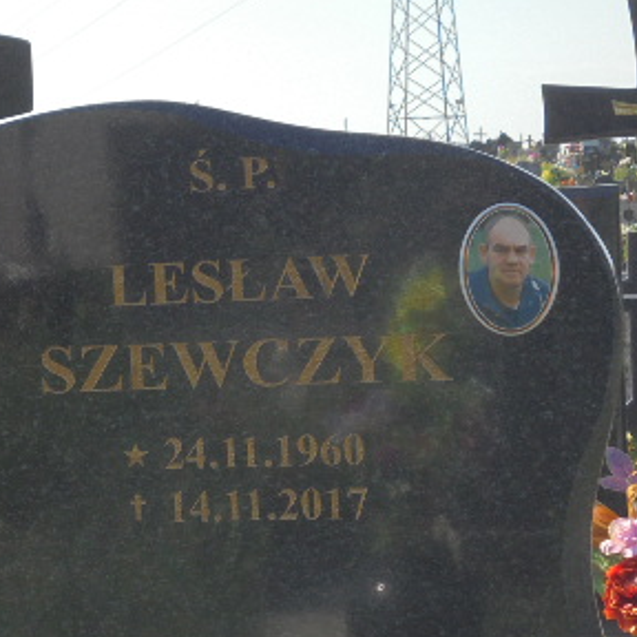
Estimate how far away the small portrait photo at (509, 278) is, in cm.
280.0
